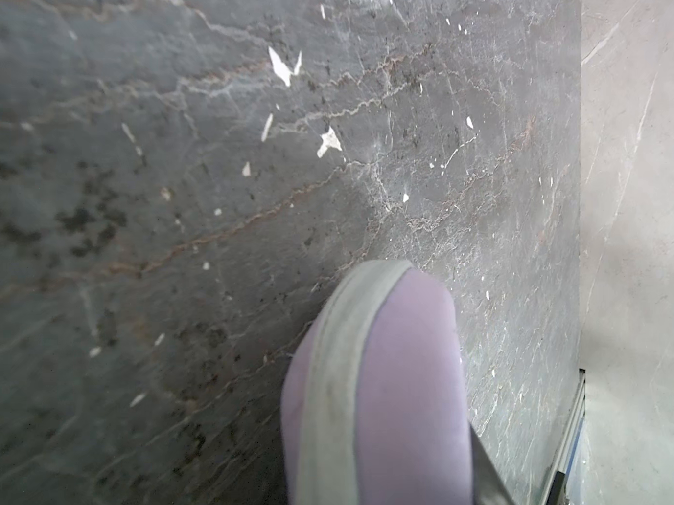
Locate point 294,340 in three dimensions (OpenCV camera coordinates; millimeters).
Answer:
(-12, 24, 103)

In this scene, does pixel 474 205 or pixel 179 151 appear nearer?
pixel 179 151

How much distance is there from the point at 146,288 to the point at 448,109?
0.489 feet

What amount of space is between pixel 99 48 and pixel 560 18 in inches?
17.40

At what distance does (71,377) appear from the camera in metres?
0.070

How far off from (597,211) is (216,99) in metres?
0.598

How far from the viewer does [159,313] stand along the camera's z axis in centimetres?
7.9

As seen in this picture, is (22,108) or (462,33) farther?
(462,33)

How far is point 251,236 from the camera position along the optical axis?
92 mm

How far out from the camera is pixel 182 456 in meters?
0.084

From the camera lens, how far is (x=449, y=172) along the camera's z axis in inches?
6.49

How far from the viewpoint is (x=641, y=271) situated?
1.464ft

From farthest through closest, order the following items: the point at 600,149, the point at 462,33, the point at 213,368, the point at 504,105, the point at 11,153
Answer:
the point at 600,149 → the point at 504,105 → the point at 462,33 → the point at 213,368 → the point at 11,153

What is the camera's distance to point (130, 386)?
0.076 m

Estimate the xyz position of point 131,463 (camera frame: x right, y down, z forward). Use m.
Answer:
(-0.041, 0.041, 0.077)

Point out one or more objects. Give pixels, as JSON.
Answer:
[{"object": "sleeve", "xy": [375, 416]}]

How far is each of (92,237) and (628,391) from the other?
71.3 centimetres

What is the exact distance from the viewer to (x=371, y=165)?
0.401 feet
